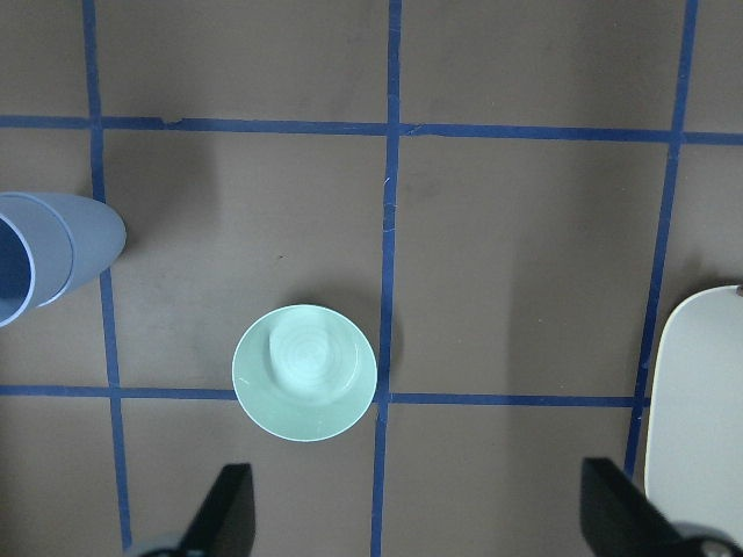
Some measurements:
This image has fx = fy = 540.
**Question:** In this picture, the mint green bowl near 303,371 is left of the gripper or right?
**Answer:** left

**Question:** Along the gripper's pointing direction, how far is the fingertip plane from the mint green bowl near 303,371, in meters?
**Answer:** 0.319 meters

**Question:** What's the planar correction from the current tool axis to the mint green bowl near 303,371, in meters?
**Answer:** left: 0.076 meters; down: 0.062 meters

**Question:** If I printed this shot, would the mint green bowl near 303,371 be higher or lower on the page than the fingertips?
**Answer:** higher

